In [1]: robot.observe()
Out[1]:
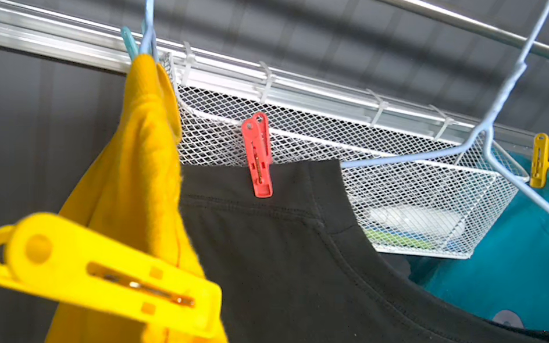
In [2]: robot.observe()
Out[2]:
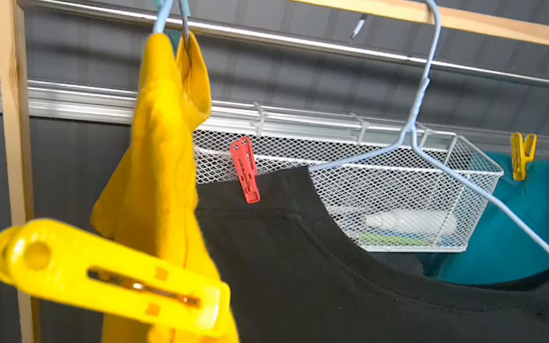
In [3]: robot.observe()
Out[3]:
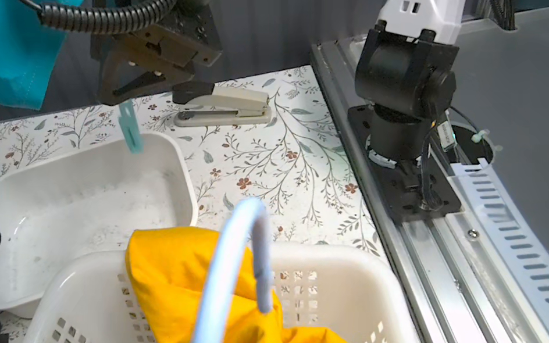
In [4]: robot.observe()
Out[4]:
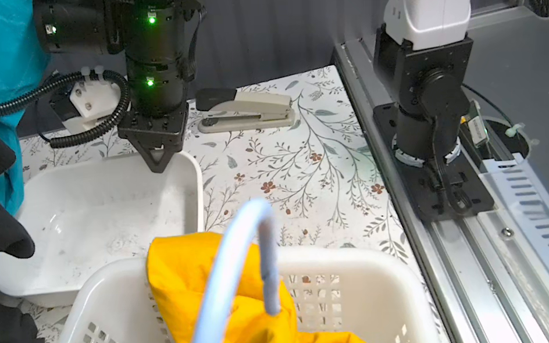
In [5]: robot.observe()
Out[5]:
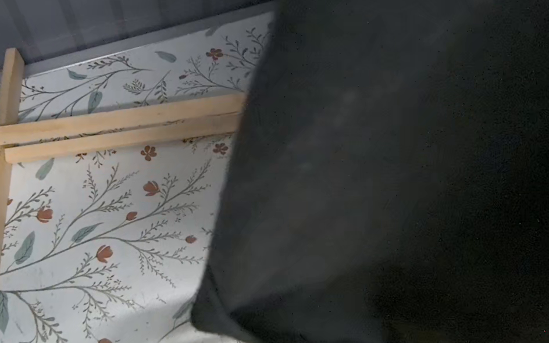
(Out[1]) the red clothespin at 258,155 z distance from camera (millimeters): 271
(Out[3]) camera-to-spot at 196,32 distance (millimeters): 249
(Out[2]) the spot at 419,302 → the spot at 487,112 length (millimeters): 405
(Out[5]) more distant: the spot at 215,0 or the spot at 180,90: spot at 215,0
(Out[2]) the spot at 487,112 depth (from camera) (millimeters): 649
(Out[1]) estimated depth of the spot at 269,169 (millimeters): 276
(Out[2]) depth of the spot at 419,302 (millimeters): 334
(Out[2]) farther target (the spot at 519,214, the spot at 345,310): spot at 519,214
